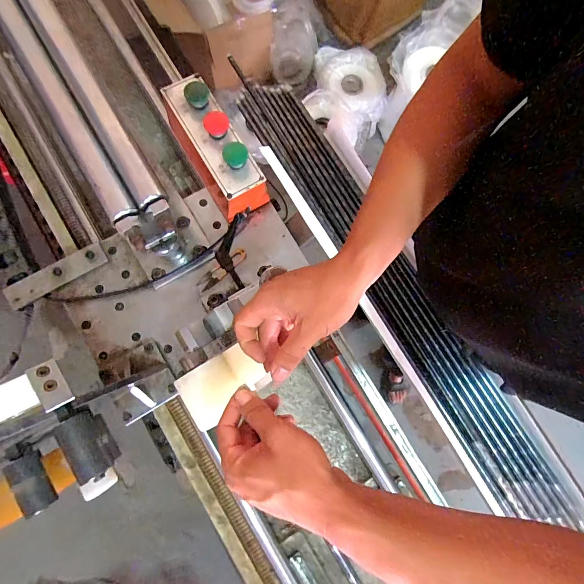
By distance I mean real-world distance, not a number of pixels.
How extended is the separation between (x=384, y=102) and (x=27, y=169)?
4.375ft

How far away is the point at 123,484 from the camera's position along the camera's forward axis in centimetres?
121.9

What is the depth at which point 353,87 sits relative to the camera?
1407 mm

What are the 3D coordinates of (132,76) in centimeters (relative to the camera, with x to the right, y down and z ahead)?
(-36.0, -48.7, 74.4)

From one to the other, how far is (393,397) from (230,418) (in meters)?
1.223

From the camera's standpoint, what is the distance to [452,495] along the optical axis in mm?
1381

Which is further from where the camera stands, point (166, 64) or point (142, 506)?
point (142, 506)

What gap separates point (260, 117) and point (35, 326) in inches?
21.87

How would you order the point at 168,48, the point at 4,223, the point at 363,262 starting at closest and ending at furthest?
1. the point at 363,262
2. the point at 4,223
3. the point at 168,48

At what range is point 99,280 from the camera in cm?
57.8

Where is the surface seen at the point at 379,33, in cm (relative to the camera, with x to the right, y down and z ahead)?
(44.6, -131.5, 167.5)

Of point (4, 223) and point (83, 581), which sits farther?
point (83, 581)

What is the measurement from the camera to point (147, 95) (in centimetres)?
72.5

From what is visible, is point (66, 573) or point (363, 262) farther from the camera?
point (66, 573)

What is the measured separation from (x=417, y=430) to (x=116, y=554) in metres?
1.252

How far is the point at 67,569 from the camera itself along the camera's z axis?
1226 millimetres

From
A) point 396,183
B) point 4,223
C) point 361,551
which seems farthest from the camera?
point 4,223

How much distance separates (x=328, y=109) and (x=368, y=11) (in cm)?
53.1

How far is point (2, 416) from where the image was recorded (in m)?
0.300

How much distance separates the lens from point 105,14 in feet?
2.491

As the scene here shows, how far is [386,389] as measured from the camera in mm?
1415

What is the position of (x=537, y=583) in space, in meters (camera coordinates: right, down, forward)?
(0.158, 0.188, 0.216)

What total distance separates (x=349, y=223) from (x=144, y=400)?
0.468 m
